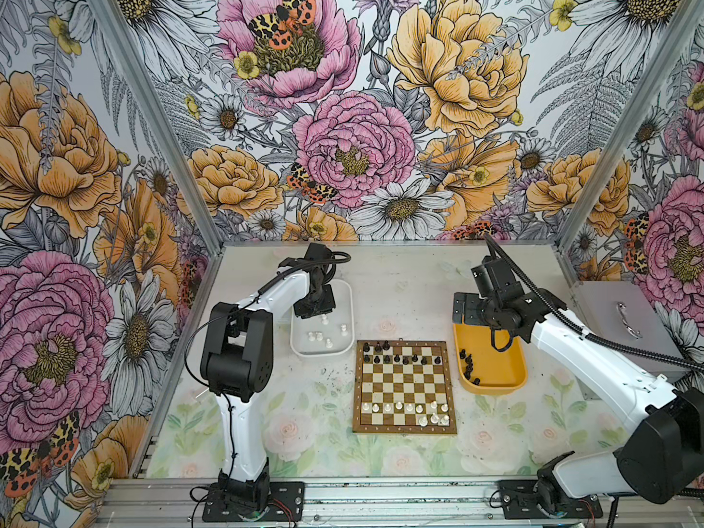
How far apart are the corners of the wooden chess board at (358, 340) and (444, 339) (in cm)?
23.2
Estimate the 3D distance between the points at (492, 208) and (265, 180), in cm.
72.4
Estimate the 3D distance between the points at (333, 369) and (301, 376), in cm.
8.2
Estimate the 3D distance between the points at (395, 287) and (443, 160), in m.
0.401
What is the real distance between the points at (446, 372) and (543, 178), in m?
0.657
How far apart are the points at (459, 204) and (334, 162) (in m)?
0.418
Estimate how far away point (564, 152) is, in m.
1.039
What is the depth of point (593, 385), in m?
0.504
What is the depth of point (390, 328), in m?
1.032
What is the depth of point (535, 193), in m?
1.146
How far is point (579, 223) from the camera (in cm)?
120.1
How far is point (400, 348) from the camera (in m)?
0.968
